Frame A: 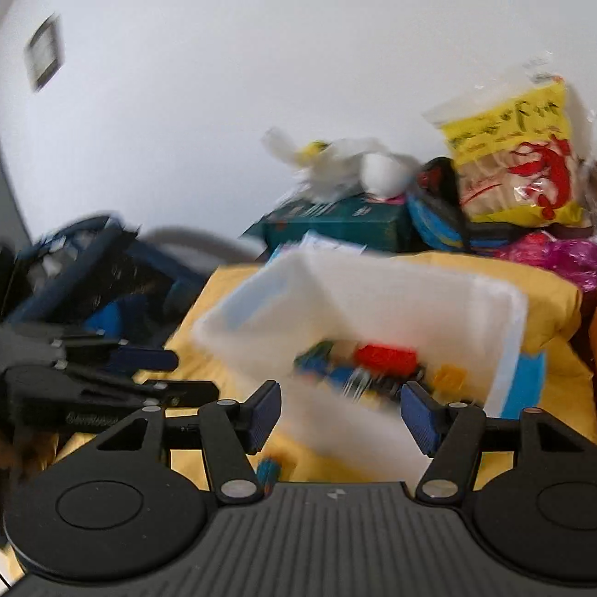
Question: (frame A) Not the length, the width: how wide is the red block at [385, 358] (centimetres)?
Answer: 3.5

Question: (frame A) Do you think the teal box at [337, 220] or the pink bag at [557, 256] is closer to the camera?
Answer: pink bag

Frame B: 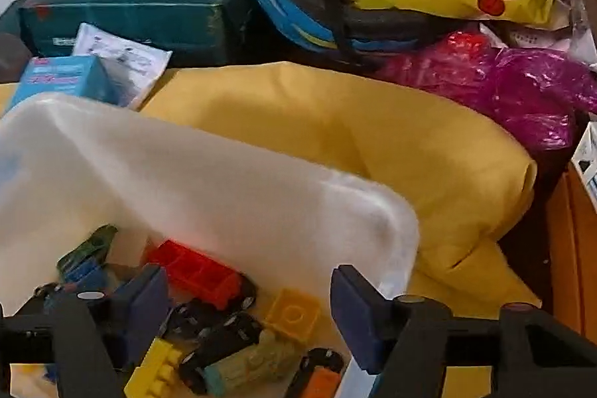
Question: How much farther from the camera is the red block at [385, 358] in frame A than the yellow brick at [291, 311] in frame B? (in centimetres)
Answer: 6.6

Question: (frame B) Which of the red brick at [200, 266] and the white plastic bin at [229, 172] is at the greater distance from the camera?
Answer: red brick

